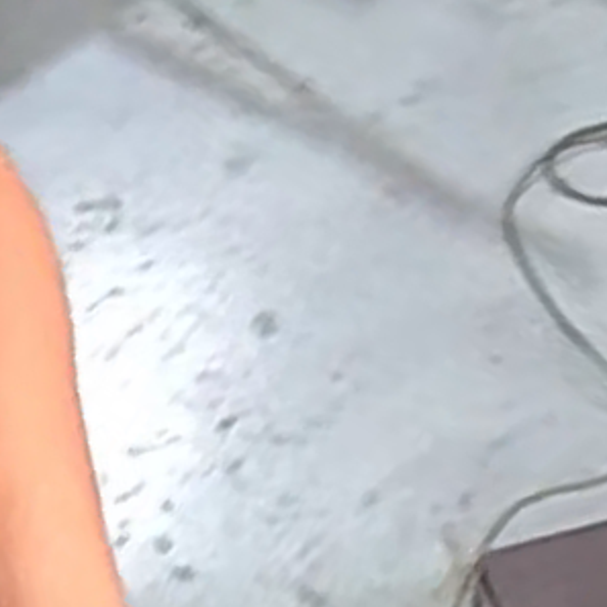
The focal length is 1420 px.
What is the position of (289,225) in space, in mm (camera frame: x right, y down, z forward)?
(-20, -110, 2034)

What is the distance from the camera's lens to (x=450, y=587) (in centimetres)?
160.7

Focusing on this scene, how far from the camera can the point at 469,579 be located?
1.603 meters

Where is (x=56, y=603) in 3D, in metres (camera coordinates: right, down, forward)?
(-0.062, 0.076, 0.357)

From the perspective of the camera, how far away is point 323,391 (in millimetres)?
1809

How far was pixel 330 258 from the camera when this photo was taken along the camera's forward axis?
1.993 metres

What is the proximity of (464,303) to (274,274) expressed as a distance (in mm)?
264

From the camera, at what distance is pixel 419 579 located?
5.350ft

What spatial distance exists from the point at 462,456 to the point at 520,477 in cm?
7.5

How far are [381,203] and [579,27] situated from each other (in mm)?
524

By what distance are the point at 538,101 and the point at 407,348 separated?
575mm

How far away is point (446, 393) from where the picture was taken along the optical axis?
1.803 meters

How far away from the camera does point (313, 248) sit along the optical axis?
2009mm

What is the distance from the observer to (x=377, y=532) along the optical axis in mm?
1678

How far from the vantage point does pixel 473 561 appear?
1.601 meters

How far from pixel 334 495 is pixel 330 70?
2.798 feet

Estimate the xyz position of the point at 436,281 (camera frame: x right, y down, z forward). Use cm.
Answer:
(18.4, -3.1, 196.4)
